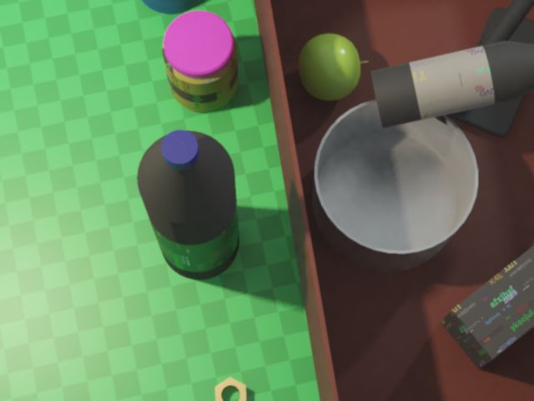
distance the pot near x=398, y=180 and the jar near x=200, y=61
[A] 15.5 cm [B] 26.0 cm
[B] 26.0 cm

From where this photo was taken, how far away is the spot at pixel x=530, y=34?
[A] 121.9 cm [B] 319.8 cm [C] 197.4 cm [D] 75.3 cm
[A] 121.9 cm

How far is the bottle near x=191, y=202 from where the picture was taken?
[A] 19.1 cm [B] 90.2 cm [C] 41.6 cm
[B] 90.2 cm

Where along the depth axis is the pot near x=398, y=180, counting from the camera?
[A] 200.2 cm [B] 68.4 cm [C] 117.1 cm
[C] 117.1 cm

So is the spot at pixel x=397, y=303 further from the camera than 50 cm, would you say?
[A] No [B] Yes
[B] Yes

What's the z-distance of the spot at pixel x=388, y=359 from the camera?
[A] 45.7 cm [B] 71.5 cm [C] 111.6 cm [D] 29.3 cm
[C] 111.6 cm

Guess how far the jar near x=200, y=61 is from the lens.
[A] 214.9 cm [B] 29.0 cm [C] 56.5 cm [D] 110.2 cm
[D] 110.2 cm

